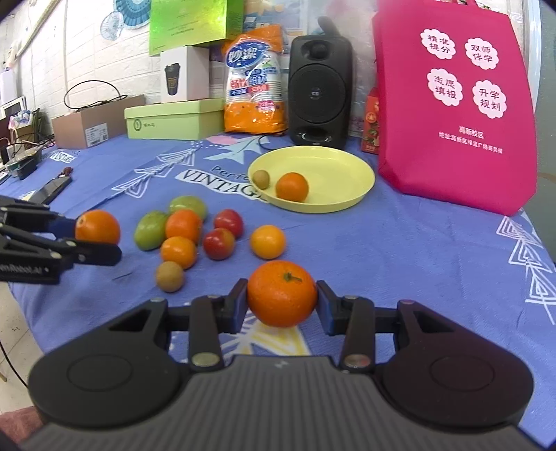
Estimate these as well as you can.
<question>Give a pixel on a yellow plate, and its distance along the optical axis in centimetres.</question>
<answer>column 342, row 170, 40.8 centimetres</answer>
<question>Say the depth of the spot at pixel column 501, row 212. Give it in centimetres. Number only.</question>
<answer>30.5</answer>
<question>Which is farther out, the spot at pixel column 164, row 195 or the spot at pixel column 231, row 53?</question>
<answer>spot at pixel column 231, row 53</answer>
